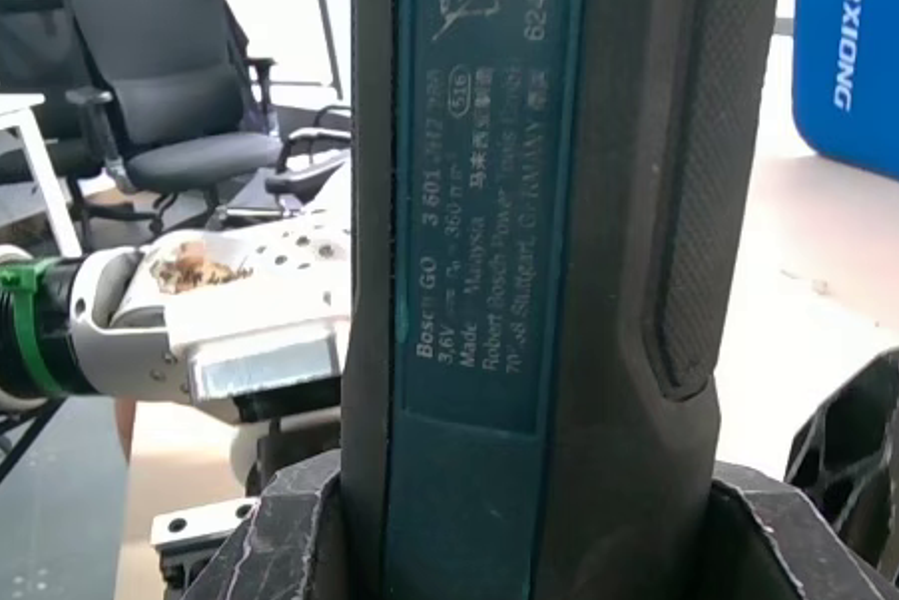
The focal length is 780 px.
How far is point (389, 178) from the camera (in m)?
0.064
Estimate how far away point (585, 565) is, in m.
0.069
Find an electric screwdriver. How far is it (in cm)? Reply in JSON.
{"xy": [559, 82], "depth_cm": 5.8}
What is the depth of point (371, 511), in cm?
7.5
